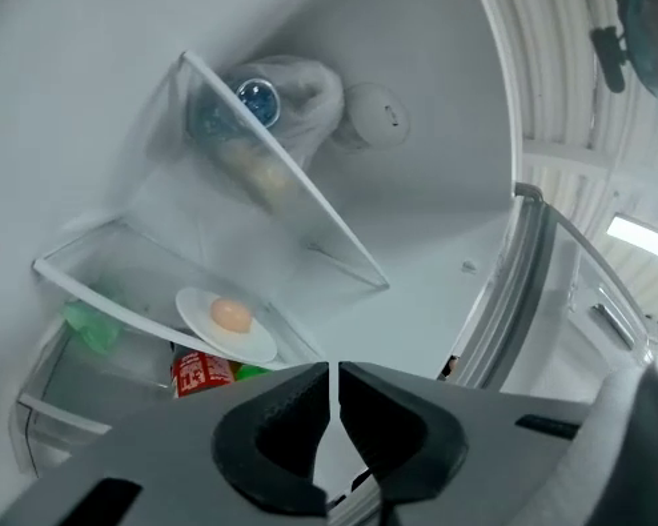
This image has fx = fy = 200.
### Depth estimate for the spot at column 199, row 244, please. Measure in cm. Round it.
It's 38cm away.

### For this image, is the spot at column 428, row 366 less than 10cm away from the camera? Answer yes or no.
no

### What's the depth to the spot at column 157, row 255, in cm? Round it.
Depth: 33cm.

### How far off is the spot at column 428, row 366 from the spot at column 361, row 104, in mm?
Somewhere around 421mm.

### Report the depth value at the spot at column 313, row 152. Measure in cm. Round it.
Somewhere near 34cm.

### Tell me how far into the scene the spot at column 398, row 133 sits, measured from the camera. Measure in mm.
That's 293mm.

